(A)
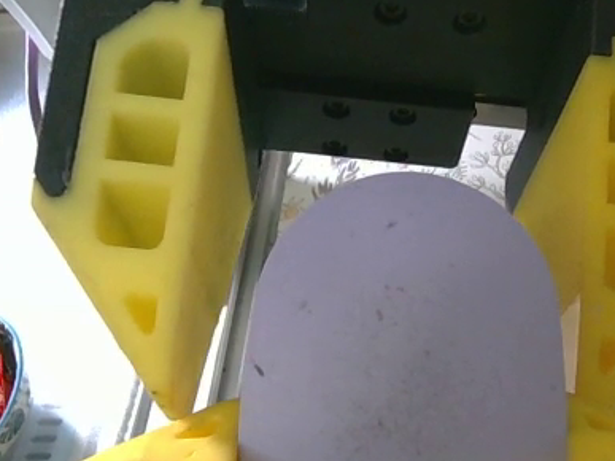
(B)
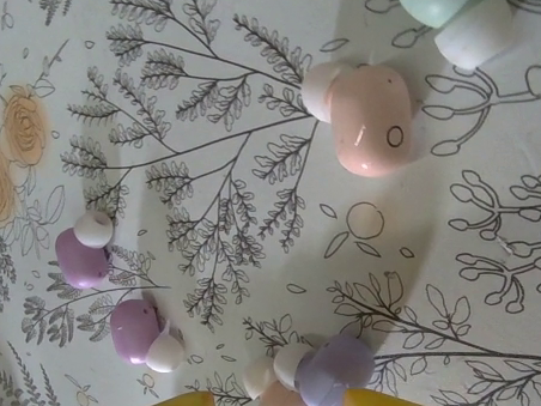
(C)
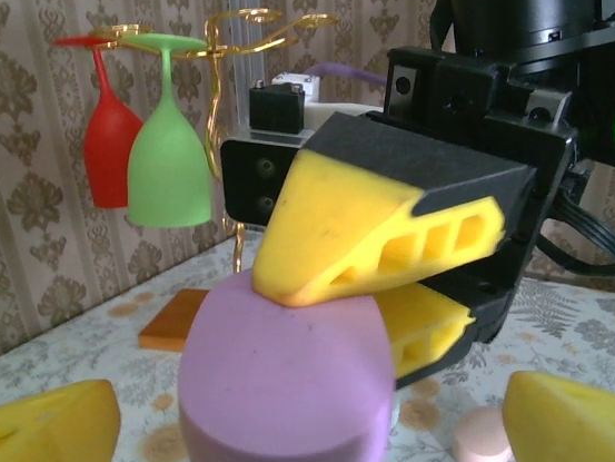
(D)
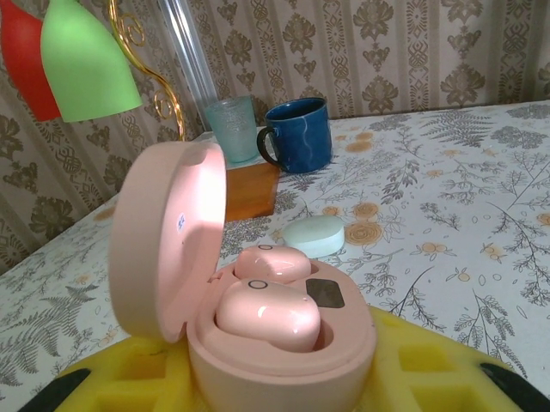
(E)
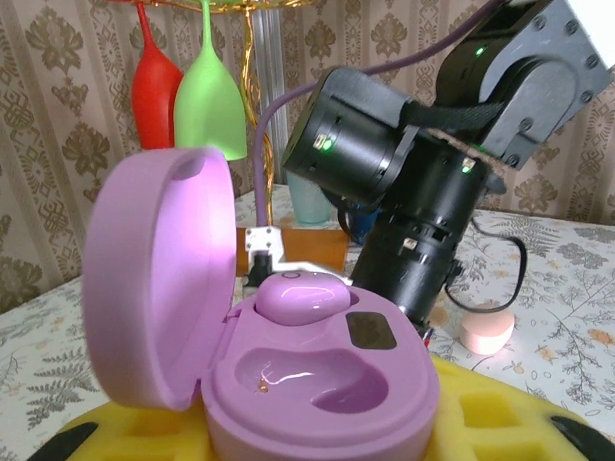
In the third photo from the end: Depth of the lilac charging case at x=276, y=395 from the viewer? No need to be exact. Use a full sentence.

Seen from the camera, the lilac charging case at x=276, y=395 lies at a depth of 76 mm.

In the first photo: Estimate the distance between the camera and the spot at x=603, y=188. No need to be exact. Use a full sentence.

The distance from the camera to the spot at x=603, y=188 is 93 mm.

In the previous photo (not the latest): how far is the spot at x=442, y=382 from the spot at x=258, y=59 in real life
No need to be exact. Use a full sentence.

distance from the spot at x=258, y=59 to the spot at x=442, y=382 is roughly 737 mm

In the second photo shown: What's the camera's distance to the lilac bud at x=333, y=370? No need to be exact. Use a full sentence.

The z-distance from the camera to the lilac bud at x=333, y=370 is 106 mm.

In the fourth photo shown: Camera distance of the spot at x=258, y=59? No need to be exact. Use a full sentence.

From where the picture was taken, the spot at x=258, y=59 is about 706 mm away.

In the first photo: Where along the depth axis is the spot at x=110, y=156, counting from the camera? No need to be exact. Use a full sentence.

From the lens, the spot at x=110, y=156 is about 99 mm away.

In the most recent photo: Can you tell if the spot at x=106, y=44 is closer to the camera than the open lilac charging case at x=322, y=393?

nope

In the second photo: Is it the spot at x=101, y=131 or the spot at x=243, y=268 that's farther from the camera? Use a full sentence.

Between the spot at x=101, y=131 and the spot at x=243, y=268, the object deeper in the scene is the spot at x=101, y=131.

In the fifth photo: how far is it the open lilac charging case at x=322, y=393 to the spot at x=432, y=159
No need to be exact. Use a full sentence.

Going straight from the open lilac charging case at x=322, y=393 to the spot at x=432, y=159 covers 195 mm.

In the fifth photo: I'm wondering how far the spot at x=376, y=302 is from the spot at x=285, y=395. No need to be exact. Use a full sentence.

A string stretched from the spot at x=285, y=395 to the spot at x=376, y=302 would measure 32 mm.

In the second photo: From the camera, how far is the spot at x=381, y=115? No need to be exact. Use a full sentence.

The picture puts the spot at x=381, y=115 at a depth of 90 mm.

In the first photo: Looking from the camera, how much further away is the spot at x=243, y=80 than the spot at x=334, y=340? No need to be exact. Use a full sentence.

Depth-wise, the spot at x=243, y=80 exceeds the spot at x=334, y=340 by 45 mm.

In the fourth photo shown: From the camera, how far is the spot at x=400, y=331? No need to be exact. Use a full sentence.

The spot at x=400, y=331 sits 72 mm from the camera.

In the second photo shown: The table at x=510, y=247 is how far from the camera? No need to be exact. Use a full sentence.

From where the picture was taken, the table at x=510, y=247 is about 91 mm away.

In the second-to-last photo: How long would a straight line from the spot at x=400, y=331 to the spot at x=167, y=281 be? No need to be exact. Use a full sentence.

The vector from the spot at x=400, y=331 to the spot at x=167, y=281 has a length of 50 mm.

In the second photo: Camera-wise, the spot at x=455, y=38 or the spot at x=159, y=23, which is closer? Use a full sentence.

The nearer to the camera, of the spot at x=455, y=38 and the spot at x=159, y=23, is the spot at x=455, y=38.

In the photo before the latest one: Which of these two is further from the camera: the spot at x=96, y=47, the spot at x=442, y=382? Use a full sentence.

Comparing the spot at x=442, y=382 and the spot at x=96, y=47, the more distant object is the spot at x=96, y=47.

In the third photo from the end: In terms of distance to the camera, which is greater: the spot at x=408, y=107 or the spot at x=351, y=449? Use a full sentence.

Comparing the spot at x=351, y=449 and the spot at x=408, y=107, the more distant object is the spot at x=408, y=107.

